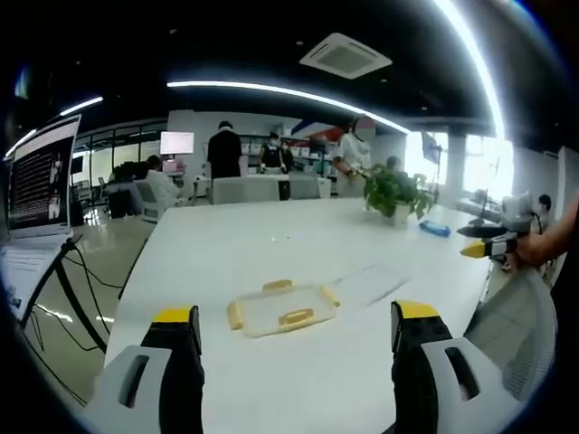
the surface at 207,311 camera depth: 11.6 in
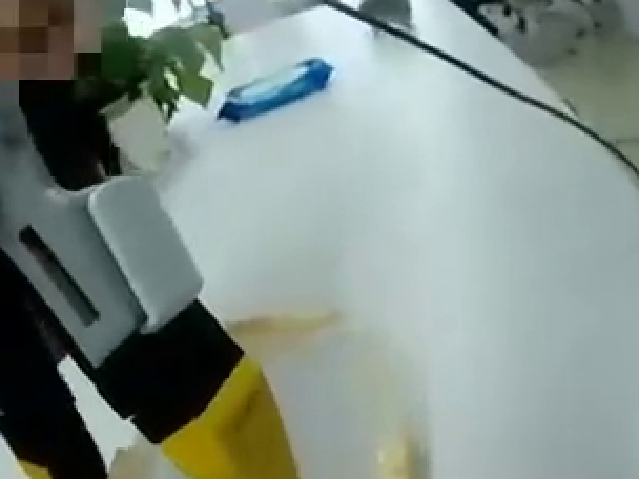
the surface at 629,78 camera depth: 82.1 in
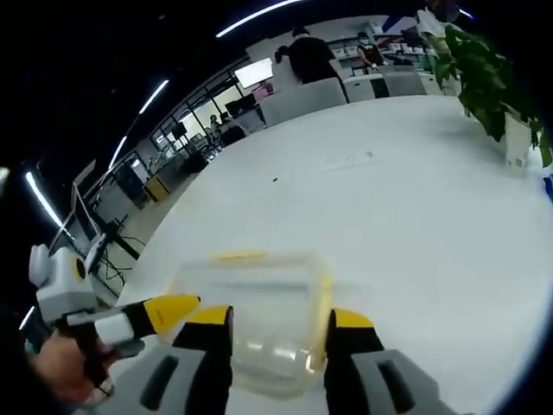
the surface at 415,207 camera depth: 7.5 in
